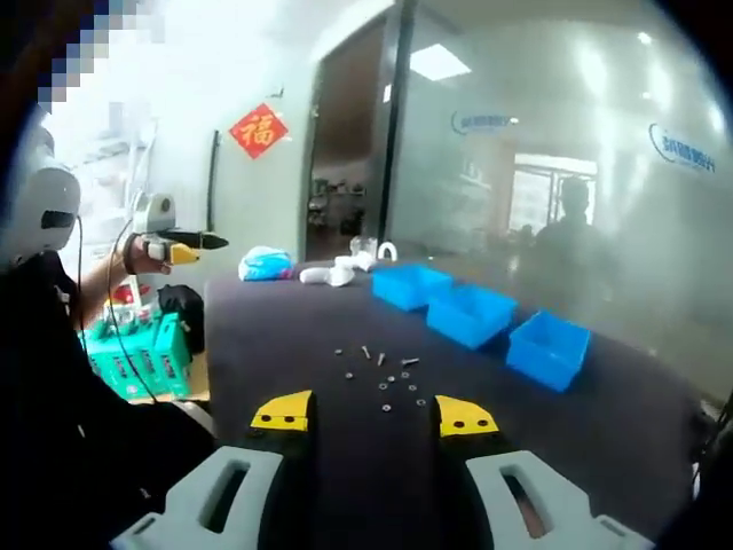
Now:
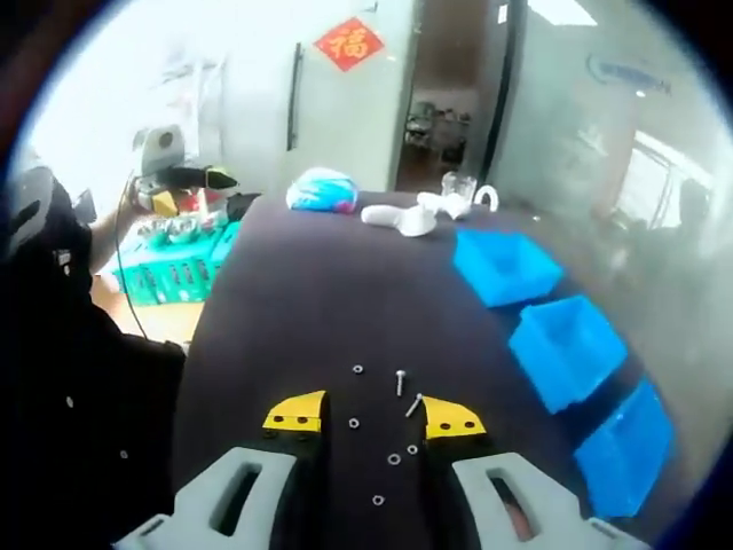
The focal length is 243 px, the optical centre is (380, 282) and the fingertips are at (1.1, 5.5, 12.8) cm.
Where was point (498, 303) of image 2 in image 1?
[412, 306]
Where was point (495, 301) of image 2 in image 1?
[409, 306]
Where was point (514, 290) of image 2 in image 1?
[420, 295]
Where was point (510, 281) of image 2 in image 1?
[415, 289]
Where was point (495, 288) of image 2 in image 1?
[407, 297]
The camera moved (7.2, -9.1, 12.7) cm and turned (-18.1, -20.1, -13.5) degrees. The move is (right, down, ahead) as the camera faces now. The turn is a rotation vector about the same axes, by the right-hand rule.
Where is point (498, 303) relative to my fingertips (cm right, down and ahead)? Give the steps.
In image 1: (412, 306)
Lens distortion: small
With the camera's turn undone = (412, 306) rotated by (18.1, 20.1, 13.5) degrees = (510, 245)
Shift in y = 245 - 303 = -58 px
Pixels from centre = 245 - 282 = -37 px
Depth = (focal length * move down - pixels from centre * move ahead) / shift = (243 * (-9.1) - (-37) * 12.7) / (-58) = (-2211.3 - (-469.9)) / (-58) = -1741.4 / (-58) = 30.0 cm
Right of the camera ≈ 16.0 cm
Down from the camera ≈ 2.8 cm
From the fingertips = (right, down, depth) - fingertips = (16.0, 2.8, 30.0) - (1.1, 5.5, 12.8) = (14.9, -2.7, 17.2) cm
Between the fingers? no
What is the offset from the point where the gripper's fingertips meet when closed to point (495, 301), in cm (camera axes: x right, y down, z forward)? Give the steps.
In image 1: (409, 306)
Lens distortion: small
With the camera's turn undone = (409, 306) rotated by (18.1, 20.1, 13.5) degrees = (507, 245)
Shift in y = 245 - 301 = -56 px
Pixels from centre = 245 - 282 = -37 px
Depth = (focal length * move down - pixels from centre * move ahead) / shift = (243 * (-9.1) - (-37) * 12.7) / (-56) = (-2211.3 - (-469.9)) / (-56) = -1741.4 / (-56) = 31.1 cm
Right of the camera ≈ 16.0 cm
Down from the camera ≈ 2.7 cm
From the fingertips = (right, down, depth) - fingertips = (16.0, 2.7, 31.1) - (1.1, 5.5, 12.8) = (14.9, -2.8, 18.3) cm
Between the fingers? no
